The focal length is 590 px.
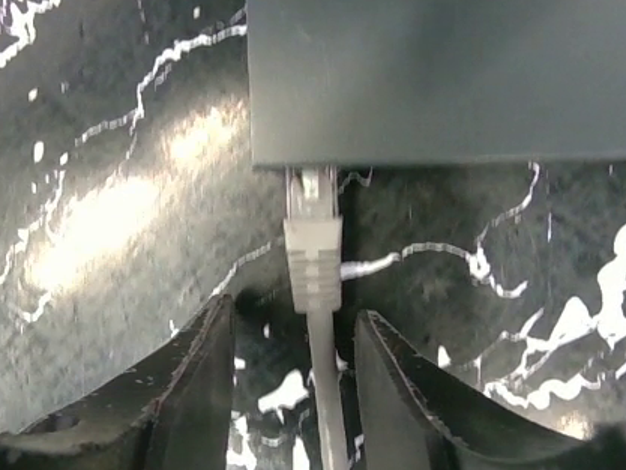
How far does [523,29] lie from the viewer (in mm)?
119

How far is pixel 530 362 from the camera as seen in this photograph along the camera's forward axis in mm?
149

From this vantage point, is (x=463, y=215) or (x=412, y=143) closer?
(x=412, y=143)

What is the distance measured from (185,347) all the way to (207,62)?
0.251 ft

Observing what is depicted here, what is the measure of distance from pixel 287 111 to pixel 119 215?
0.196 feet

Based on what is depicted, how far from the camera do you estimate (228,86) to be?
0.151 meters

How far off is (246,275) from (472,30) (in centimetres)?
7.9

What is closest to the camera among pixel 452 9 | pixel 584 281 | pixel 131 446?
pixel 131 446

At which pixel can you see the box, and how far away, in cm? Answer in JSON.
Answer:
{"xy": [502, 47], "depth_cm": 12.0}

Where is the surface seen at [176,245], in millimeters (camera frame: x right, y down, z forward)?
(-36, 3, 155)

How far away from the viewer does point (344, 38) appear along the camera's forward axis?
12.3cm

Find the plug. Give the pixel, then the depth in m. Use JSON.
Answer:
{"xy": [314, 250], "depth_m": 0.141}

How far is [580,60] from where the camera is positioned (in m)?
0.119

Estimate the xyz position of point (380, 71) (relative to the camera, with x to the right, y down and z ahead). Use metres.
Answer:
(0.014, -0.034, 0.123)

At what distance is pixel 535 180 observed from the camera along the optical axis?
0.146m

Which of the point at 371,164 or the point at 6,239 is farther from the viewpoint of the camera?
the point at 6,239

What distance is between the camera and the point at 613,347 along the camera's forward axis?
147 mm

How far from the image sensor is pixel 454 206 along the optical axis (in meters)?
0.148

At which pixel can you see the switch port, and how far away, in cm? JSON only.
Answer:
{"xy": [314, 152], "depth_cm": 12.5}
